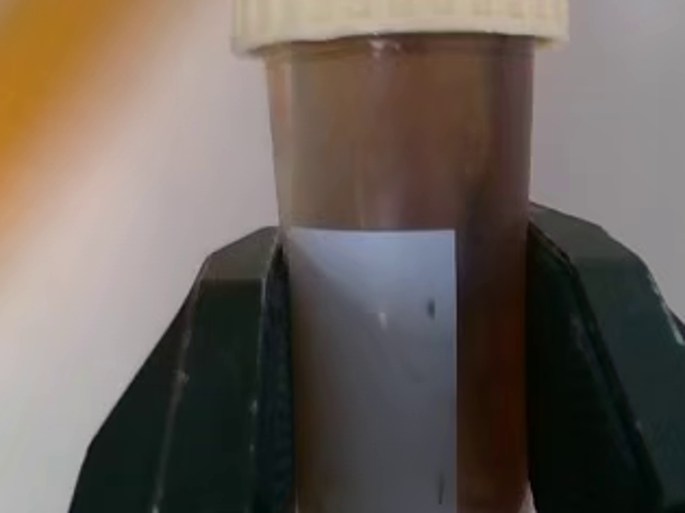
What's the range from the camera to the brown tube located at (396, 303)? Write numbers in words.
three inches
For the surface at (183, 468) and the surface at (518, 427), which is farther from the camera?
the surface at (518, 427)
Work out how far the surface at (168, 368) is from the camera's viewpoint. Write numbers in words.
three inches
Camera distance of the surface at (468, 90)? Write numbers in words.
three inches
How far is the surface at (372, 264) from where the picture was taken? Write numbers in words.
three inches
